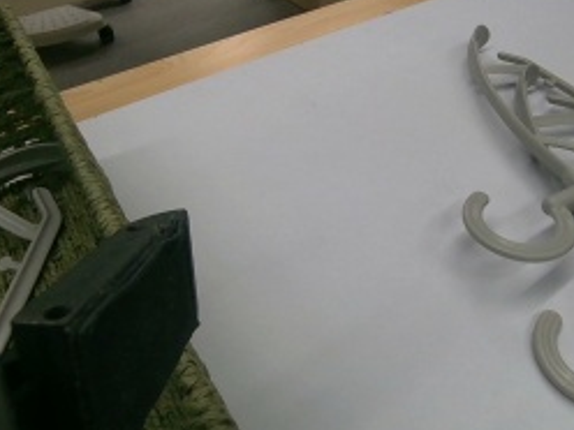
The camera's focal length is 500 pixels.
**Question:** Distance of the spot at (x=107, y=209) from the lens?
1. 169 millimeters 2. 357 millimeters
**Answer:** 1

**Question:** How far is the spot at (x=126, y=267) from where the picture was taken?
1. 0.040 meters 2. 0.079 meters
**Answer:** 2

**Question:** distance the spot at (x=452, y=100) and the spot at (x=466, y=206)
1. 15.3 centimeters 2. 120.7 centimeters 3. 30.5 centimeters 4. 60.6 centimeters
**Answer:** 1

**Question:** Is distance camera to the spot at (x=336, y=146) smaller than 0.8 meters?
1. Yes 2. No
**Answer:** 1

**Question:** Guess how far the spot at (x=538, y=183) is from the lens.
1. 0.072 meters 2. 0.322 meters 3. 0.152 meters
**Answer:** 2

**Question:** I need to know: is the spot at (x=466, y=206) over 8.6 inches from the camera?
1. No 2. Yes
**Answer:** 2

